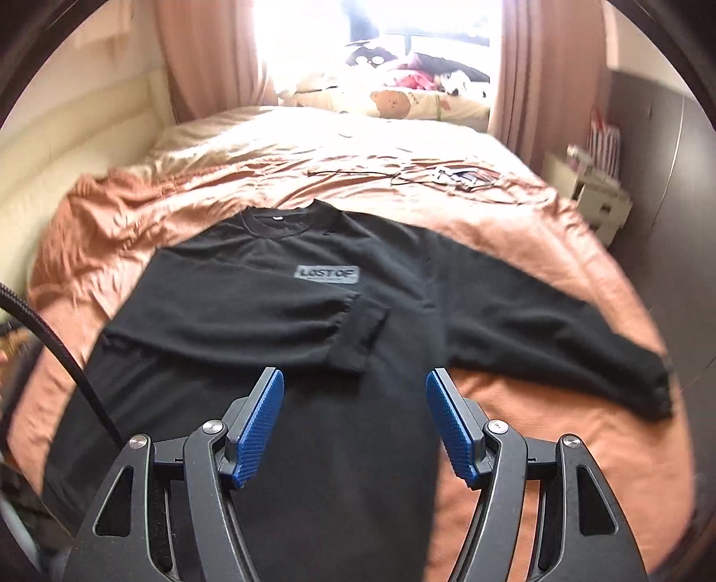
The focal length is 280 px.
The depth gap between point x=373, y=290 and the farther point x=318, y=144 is 19 inches.
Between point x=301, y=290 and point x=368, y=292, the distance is 4 inches.
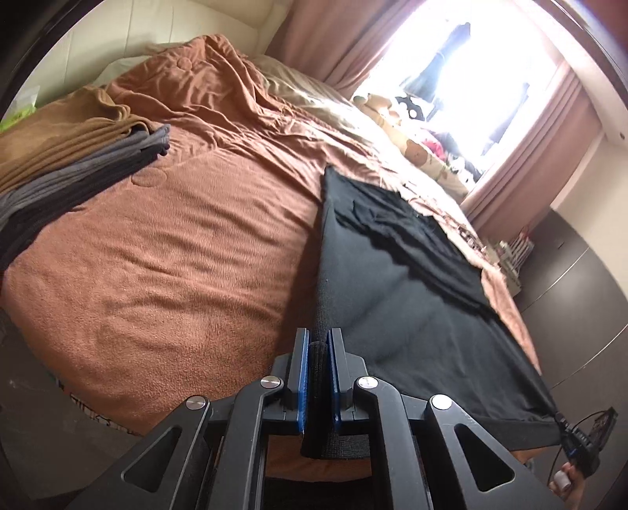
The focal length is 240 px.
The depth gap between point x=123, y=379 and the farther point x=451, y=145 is 58 inches.
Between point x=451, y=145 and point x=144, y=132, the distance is 84 inches.
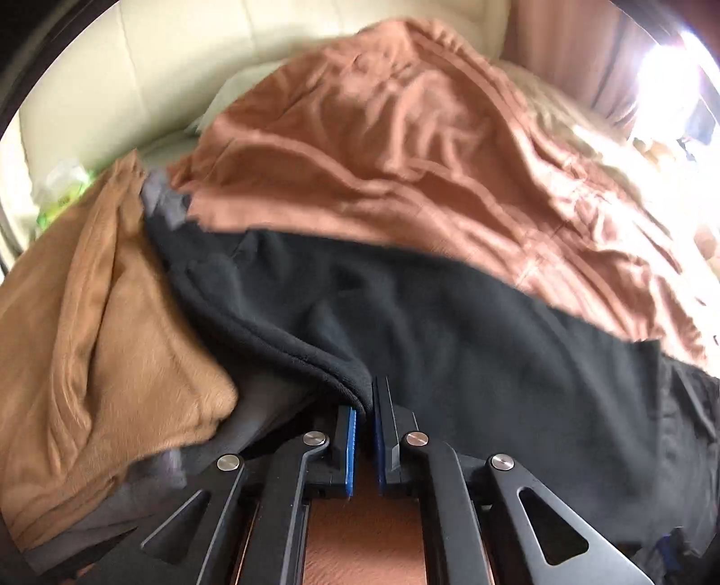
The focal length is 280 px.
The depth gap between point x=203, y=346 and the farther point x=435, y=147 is 7 inches.
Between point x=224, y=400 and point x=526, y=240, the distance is 12 inches.
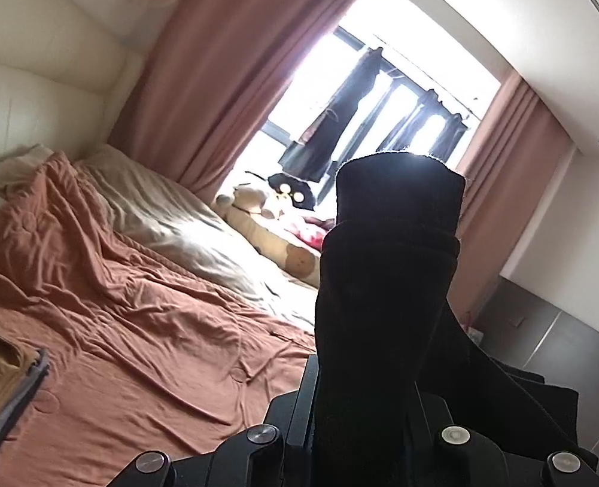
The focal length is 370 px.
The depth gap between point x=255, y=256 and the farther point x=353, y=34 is 23 inches.
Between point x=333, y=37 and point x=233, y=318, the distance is 84 inches.
